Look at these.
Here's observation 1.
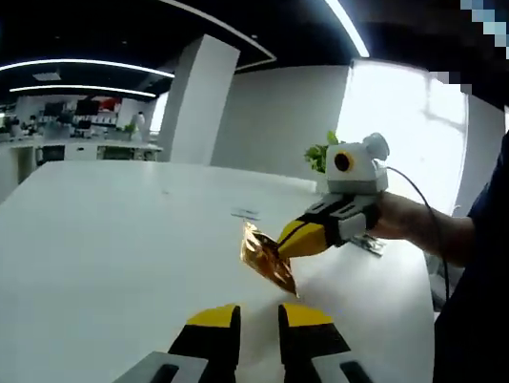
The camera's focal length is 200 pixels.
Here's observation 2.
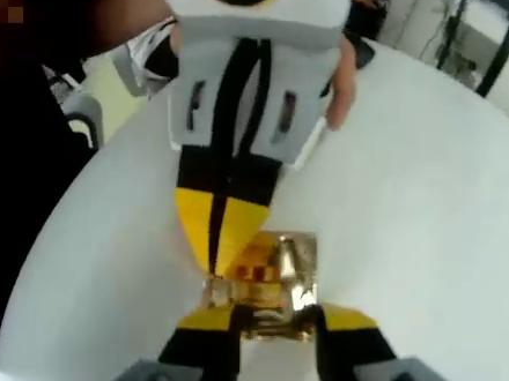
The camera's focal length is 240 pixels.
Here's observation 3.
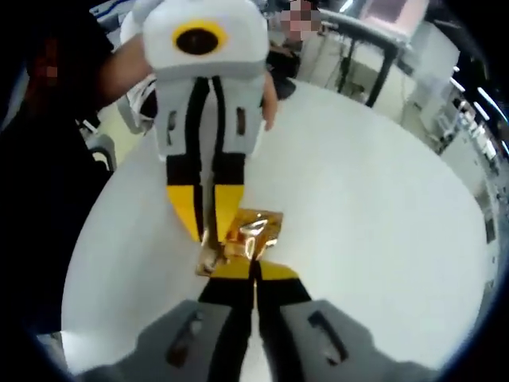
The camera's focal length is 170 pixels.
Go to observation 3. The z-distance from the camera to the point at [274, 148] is eighteen centimetres.
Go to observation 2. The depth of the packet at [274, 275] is thirteen centimetres.
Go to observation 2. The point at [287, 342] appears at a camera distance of eleven centimetres.
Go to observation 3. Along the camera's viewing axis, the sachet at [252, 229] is fourteen centimetres out.
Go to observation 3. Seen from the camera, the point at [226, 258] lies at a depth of thirteen centimetres.
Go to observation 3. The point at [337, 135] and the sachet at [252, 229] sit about seventeen centimetres from each other.
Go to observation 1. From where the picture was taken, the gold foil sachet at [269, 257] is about sixteen centimetres away.
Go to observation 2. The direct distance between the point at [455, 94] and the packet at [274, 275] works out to twenty-nine centimetres.
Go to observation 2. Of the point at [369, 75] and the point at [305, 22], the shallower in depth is the point at [305, 22].
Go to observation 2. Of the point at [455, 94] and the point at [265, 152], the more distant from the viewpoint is the point at [455, 94].
